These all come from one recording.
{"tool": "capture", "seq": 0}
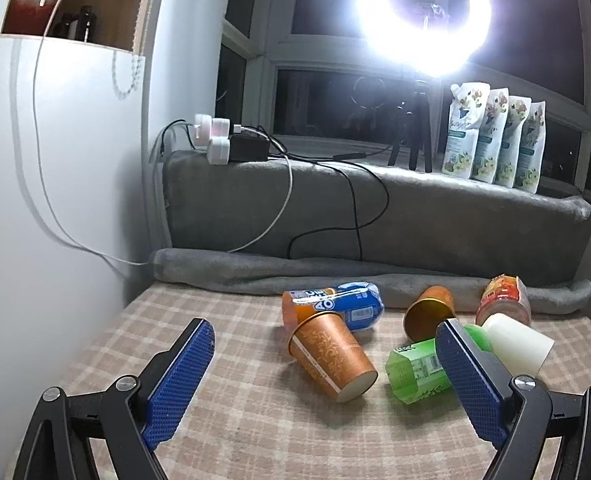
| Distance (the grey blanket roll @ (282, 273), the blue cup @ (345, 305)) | 13.6 centimetres |
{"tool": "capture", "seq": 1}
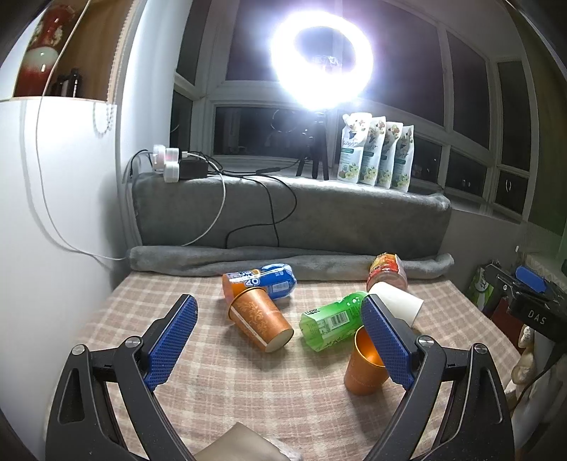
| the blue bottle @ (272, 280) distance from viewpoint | 36.4 centimetres |
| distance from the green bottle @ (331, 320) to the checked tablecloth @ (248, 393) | 14.9 centimetres |
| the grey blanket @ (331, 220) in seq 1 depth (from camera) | 47.0 centimetres |
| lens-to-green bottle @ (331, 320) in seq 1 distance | 27.9 centimetres |
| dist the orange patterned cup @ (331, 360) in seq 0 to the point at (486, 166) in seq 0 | 55.3 centimetres |
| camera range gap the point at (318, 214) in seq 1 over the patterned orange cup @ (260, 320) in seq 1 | 18.7 centimetres |
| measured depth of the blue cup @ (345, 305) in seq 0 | 35.4 centimetres |
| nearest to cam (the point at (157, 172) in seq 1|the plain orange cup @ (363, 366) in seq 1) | the plain orange cup @ (363, 366) in seq 1 |
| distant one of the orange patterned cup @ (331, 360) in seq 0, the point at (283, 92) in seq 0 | the point at (283, 92) in seq 0 |
